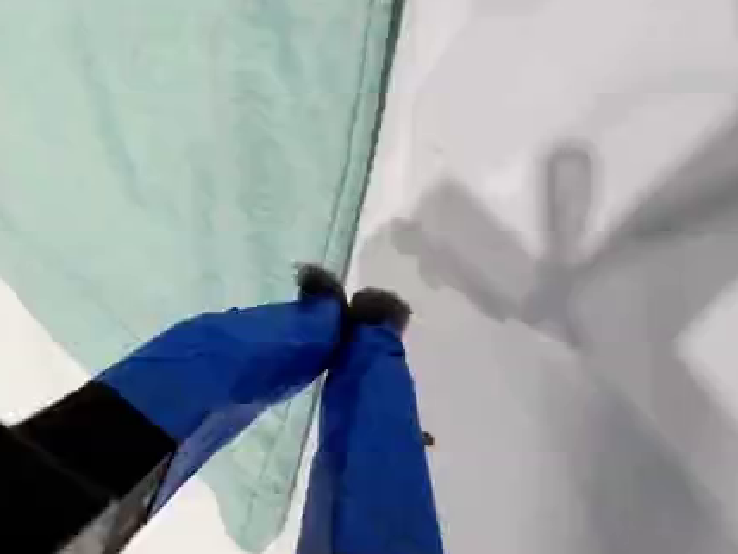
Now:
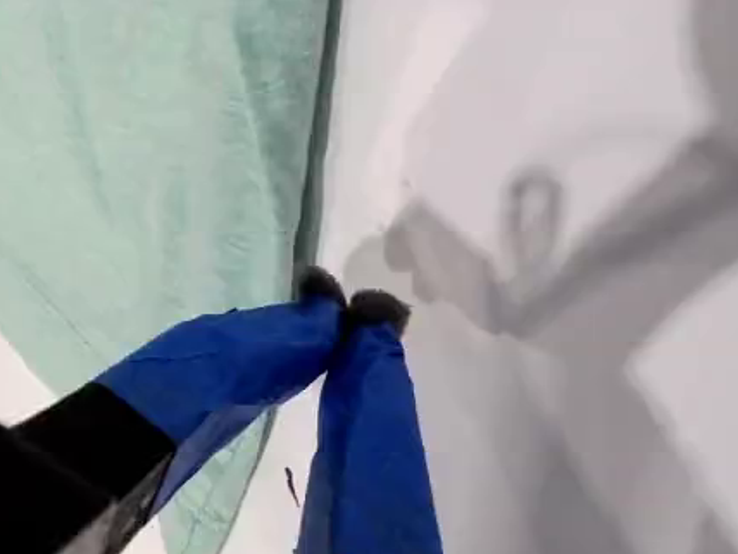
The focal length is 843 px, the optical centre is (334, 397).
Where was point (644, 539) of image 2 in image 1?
[710, 518]
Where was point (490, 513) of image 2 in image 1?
[547, 501]
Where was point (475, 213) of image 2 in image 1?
[504, 190]
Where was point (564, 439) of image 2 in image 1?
[617, 418]
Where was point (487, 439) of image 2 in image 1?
[537, 424]
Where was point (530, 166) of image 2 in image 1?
[561, 139]
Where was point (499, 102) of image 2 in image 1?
[518, 73]
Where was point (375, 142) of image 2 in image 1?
[397, 129]
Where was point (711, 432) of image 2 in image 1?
out of view
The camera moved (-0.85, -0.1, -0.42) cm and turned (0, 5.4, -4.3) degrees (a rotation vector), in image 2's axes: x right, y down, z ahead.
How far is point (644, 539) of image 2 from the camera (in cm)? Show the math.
Match in image 1: (710, 518)
Lens distortion: small
Corrected for the turn = (710, 518) rotated by (0, -5.4, 4.3) degrees = (609, 538)
Disparity in x = 609 - 644 = -35 px
Pixels from centre = 609 - 334 = 275 px
Depth = (focal length · move right - pixels from centre · move ahead) / disparity = (843 · (-0.85) - 275 · (-0.42)) / (-35) = (-716.55 - (-115.5)) / (-35) = -601.05 / (-35) = 17.2 cm
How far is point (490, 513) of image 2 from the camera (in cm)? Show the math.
Match in image 1: (547, 501)
Lens distortion: small
Corrected for the turn = (547, 501) rotated by (0, -5.4, 4.3) degrees = (456, 512)
Disparity in x = 456 - 490 = -34 px
Pixels from centre = 456 - 334 = 122 px
Depth = (focal length · move right - pixels from centre · move ahead) / disparity = (843 · (-0.85) - 122 · (-0.42)) / (-34) = (-716.55 - (-51.24)) / (-34) = -665.31 / (-34) = 19.6 cm
